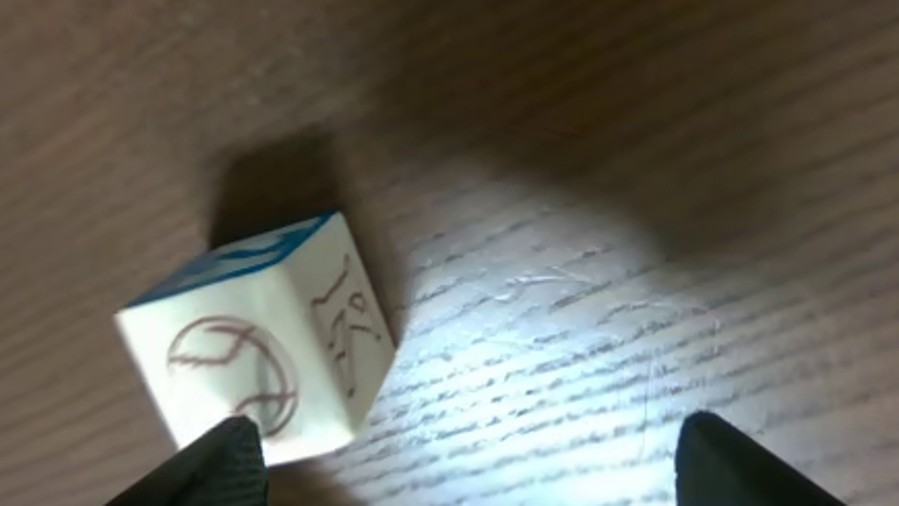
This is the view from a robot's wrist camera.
left or right from the jaws to the block located at (x=257, y=339) ... left
EE vertical move in image to aim at the block located at (x=257, y=339) ... up
fingertip approach offset of the block located at (x=257, y=339) (centimeters) ... 1.0
